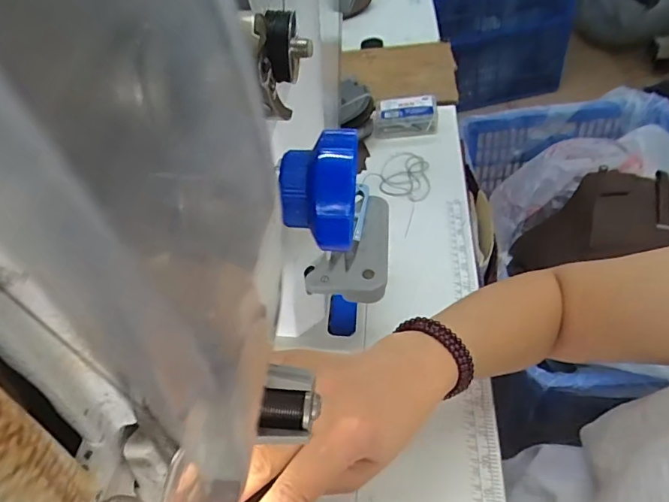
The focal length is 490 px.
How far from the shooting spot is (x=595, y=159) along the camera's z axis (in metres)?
0.765

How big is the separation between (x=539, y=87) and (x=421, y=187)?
1.682m

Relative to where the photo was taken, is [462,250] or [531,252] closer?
[462,250]

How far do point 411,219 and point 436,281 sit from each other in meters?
0.100

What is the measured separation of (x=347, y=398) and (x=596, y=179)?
602 mm

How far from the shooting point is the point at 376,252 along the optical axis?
434mm

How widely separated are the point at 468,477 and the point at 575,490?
0.134 metres

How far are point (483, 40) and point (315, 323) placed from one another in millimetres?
1624

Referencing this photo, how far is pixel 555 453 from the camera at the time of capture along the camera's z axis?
1.765 feet

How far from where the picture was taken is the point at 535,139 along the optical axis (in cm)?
100.3

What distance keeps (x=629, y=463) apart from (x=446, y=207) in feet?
1.111

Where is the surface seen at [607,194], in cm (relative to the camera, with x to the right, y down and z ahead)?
(36.9, -7.6, 66.1)

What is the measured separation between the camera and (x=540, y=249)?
28.30 inches

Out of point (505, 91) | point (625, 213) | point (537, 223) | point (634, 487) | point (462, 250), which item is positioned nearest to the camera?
point (634, 487)

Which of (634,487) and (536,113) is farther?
(536,113)

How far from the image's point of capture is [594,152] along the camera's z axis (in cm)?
78.9

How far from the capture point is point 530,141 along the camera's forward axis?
39.66 inches

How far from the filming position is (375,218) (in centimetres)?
46.4

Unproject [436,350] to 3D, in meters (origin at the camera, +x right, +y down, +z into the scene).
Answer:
(0.060, 0.058, 0.285)

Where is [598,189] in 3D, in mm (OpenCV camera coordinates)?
(362, -85, 671)

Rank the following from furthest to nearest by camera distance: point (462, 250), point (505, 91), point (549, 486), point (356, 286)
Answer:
point (505, 91)
point (462, 250)
point (549, 486)
point (356, 286)

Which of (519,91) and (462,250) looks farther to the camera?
(519,91)

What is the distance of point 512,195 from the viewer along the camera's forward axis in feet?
2.537
